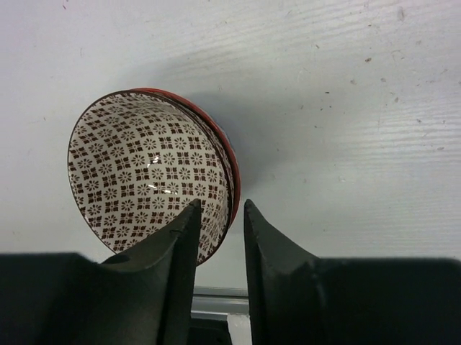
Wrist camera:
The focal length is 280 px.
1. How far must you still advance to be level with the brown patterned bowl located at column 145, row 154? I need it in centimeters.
roughly 7.7 centimeters
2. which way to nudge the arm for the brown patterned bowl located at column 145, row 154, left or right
left
